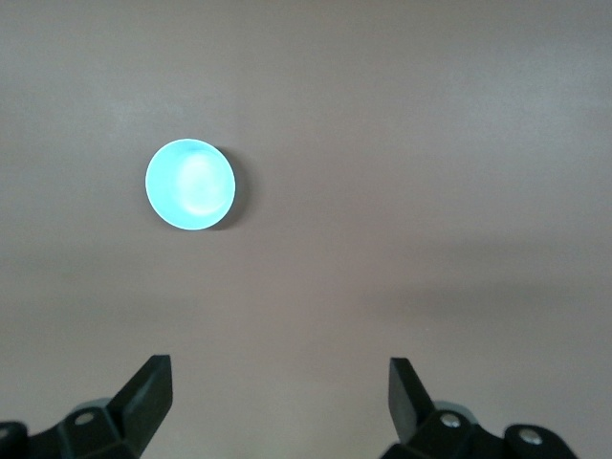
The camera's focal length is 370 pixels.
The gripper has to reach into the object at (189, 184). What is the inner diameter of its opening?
approximately 0.108 meters

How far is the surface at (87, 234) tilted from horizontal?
approximately 0°

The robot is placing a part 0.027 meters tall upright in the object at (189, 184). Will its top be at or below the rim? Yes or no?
yes

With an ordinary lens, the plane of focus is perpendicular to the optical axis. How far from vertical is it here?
approximately 80°

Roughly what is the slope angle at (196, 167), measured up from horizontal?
approximately 3°

